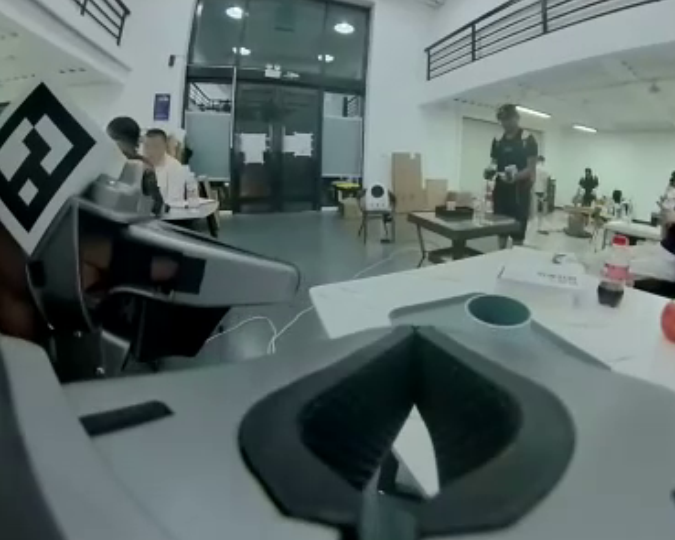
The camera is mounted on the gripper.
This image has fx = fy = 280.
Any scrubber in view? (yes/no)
No
